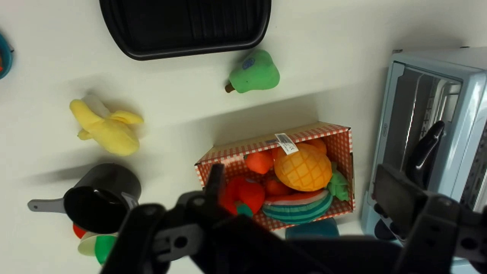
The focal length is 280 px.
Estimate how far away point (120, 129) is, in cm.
47.7
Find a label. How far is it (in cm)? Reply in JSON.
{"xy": [284, 141], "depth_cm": 44.3}
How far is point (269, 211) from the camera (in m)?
0.523
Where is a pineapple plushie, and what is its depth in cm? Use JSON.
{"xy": [301, 168], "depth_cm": 44.6}
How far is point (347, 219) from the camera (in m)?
0.695
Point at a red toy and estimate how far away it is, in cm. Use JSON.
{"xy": [244, 191], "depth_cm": 52.5}
